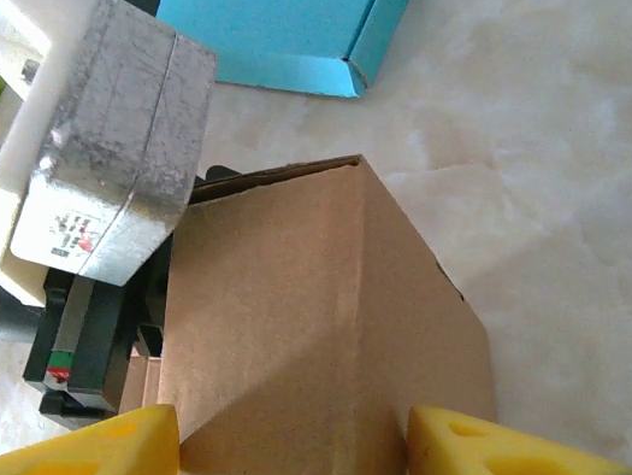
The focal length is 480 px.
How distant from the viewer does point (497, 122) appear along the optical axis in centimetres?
24.3

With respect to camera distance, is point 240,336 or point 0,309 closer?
point 240,336

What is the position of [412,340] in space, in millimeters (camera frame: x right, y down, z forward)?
(23, 24, 113)

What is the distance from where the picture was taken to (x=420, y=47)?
0.907 ft

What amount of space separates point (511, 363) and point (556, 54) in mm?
152

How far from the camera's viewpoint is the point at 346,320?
0.287ft

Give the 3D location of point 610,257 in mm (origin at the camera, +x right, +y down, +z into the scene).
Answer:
(124, 8, 204)

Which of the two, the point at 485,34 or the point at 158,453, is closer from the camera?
the point at 158,453

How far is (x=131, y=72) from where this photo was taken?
8.2cm

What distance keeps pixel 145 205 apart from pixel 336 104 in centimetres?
22.6

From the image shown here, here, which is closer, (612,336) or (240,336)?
(240,336)

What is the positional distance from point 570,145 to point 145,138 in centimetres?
20.8

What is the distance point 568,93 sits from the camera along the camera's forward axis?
0.764ft

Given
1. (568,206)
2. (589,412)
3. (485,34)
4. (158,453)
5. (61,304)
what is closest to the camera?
(158,453)

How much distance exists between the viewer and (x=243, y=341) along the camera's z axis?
0.095 metres

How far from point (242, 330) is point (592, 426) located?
0.540 ft

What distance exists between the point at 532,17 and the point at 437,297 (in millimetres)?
189

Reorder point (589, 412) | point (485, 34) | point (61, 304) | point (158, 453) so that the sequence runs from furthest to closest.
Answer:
point (485, 34) > point (589, 412) > point (61, 304) > point (158, 453)

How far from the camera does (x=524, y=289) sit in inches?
8.44

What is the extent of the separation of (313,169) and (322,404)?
47 millimetres

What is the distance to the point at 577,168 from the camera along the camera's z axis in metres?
0.221

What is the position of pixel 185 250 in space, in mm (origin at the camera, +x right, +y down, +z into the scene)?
(-30, 3, 110)

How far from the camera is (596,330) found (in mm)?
198
